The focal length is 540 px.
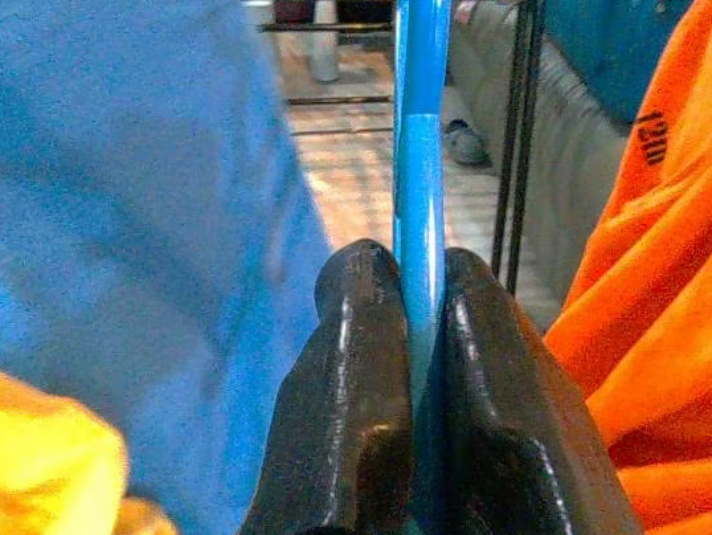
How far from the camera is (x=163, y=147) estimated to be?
0.883 feet

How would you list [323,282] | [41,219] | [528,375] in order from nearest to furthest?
[528,375] → [323,282] → [41,219]

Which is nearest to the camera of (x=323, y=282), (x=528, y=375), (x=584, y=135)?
(x=528, y=375)

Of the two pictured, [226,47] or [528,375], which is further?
[226,47]

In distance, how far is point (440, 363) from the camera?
75mm

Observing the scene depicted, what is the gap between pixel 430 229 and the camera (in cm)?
8.6

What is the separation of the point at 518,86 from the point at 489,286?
734 mm

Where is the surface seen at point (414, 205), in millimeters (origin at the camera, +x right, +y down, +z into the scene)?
(10, -10, 89)

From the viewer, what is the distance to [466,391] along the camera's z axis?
65 mm

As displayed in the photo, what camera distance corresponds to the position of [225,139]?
30.3cm

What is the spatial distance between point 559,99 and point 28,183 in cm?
74.6

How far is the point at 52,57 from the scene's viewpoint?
0.721ft

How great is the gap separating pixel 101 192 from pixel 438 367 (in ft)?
0.726

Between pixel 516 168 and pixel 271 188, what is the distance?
55.2 cm

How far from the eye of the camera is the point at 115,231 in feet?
0.843

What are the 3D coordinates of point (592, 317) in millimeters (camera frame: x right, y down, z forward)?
(158, 33, 354)

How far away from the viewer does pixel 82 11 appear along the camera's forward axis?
0.745 feet

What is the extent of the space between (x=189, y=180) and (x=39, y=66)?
0.088 metres

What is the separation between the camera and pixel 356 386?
62 mm

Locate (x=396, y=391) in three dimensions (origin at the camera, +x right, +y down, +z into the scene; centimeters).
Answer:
(0.5, 1.4, 6.3)

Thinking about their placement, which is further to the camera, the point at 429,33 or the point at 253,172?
the point at 253,172

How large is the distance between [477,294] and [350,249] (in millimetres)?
23

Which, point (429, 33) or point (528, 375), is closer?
point (528, 375)
